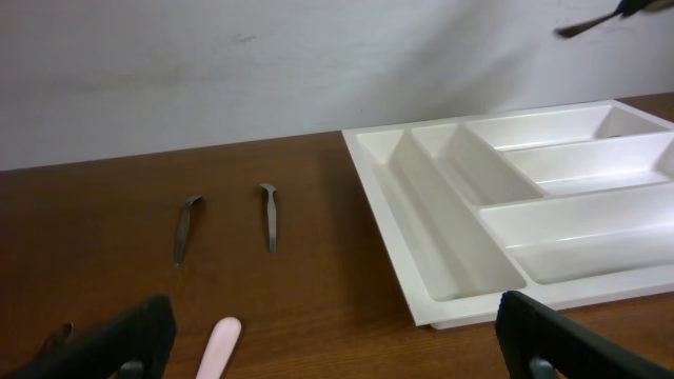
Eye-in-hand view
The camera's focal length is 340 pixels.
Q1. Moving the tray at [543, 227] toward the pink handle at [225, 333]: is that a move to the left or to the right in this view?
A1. left

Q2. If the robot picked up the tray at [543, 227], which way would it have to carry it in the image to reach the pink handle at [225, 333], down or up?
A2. down

